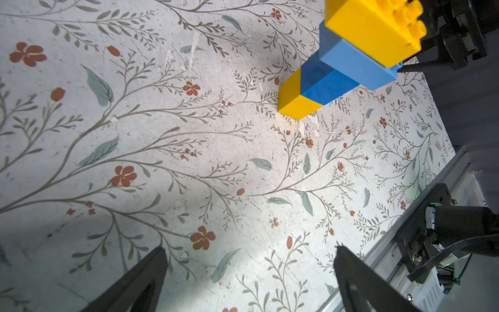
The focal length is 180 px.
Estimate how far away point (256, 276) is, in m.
0.16
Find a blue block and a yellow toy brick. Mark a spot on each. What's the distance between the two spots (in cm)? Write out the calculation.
Blue block: pixel (338, 53), depth ≈ 12.2 cm
Yellow toy brick: pixel (378, 25), depth ≈ 10.0 cm
Difference across the image ≈ 1.3 cm
Depth difference = 12.2 - 10.0 = 2.2 cm
Distance = √(difference across the image² + depth difference²) = √(1.3² + 2.2²) = 2.6 cm
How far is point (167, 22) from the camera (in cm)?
16.4
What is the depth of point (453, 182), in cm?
37.9
